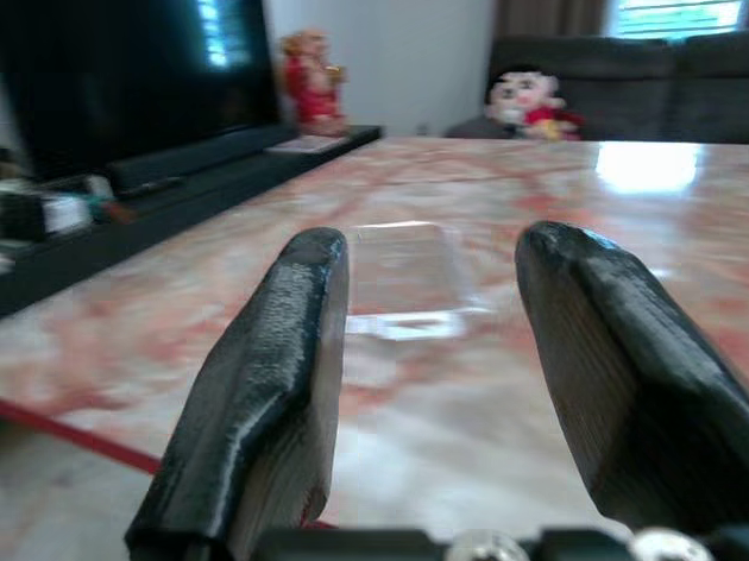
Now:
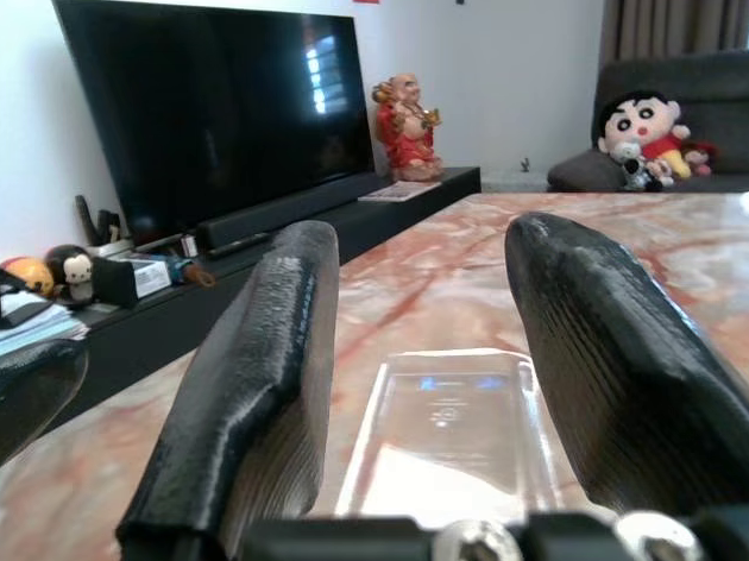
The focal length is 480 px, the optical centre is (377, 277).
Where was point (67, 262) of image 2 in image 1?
out of view
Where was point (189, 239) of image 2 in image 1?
[95, 179]
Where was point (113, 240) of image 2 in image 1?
[4, 177]
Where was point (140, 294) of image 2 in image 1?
[50, 228]
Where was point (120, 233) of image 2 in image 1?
[15, 170]
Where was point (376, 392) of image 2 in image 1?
hidden
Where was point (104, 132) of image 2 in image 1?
out of view
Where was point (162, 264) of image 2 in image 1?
[71, 201]
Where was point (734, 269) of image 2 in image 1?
[580, 195]
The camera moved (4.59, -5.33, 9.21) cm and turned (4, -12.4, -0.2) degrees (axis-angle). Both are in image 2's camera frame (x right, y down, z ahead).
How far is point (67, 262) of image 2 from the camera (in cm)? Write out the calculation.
In image 1: out of view, so can't triangulate
Depth ~ 91.0 cm
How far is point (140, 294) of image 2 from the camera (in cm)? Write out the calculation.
In image 1: (50, 228)
Lens distortion: small
With the camera's turn undone = (50, 228) rotated by (-4, 12.4, 0.2) degrees = (186, 264)
Shift in x = 186 - 140 = 46 px
Pixels from centre = 186 - 377 = -191 px
Depth = (focal length * move right - pixels from centre * move ahead) / shift = (480 * 4.59 - (-191) * 9.21) / 46 = (2203.2 - (-1759.11)) / 46 = 3962.31 / 46 = 86.1 cm
